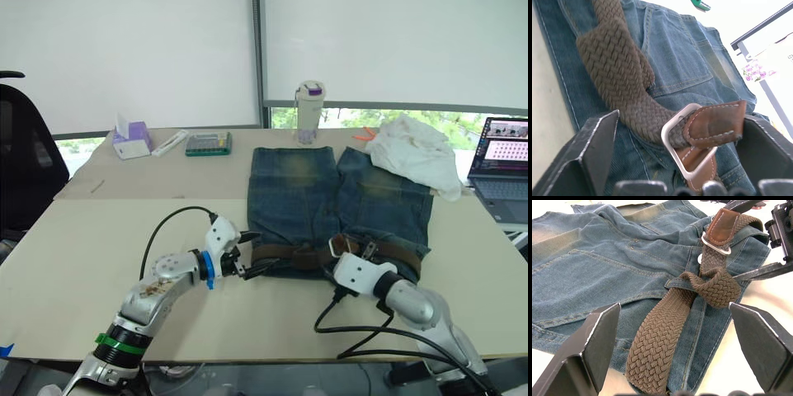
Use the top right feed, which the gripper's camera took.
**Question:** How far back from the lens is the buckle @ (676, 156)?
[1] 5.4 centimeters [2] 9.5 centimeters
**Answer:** 2

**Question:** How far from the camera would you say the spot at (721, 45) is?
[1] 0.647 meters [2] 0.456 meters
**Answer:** 2

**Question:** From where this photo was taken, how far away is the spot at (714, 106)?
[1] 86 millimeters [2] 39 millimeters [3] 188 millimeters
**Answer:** 1

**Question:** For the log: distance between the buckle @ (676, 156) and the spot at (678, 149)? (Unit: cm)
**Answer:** 0.4 centimeters

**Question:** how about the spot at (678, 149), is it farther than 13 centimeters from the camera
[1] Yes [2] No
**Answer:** 2

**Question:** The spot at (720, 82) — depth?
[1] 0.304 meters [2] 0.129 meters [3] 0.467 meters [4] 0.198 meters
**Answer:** 1

